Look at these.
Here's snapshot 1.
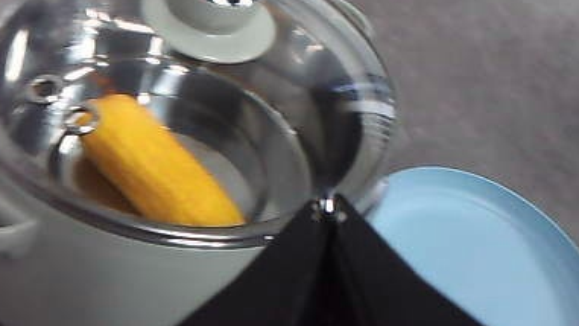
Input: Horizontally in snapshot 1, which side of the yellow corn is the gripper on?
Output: right
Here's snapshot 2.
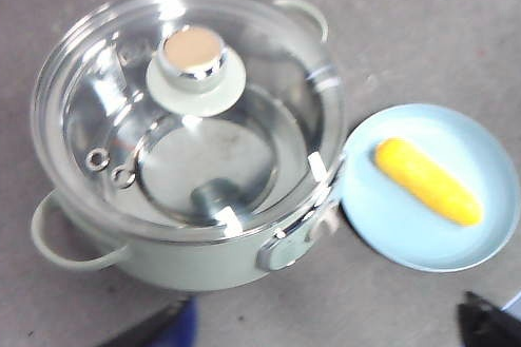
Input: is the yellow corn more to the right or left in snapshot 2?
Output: right
